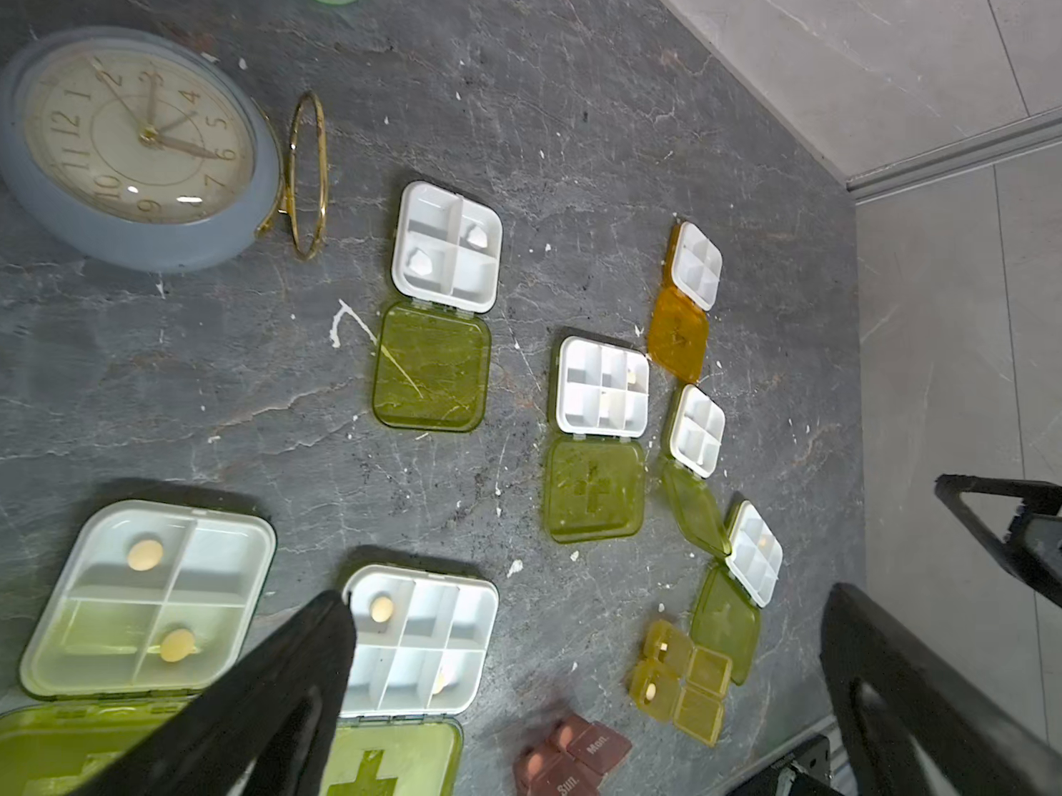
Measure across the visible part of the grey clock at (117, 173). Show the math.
Actual size: about 8.4 cm
Endpoints: (75, 247), (189, 51)
Apparent size = sqrt((189 - 75)^2 + (247 - 51)^2) = 227 px
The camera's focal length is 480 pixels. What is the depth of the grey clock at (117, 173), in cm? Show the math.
Distance from the camera = focal length * actual size / apparent size = 480 * 8.4 / 227 = 17.8 cm
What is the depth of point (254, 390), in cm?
23.7
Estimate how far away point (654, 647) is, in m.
0.384
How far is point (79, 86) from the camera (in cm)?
17.3
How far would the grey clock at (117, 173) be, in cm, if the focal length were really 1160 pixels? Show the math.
Distance from the camera = focal length * actual size / apparent size = 1160 * 8.4 / 227 = 42.9 cm
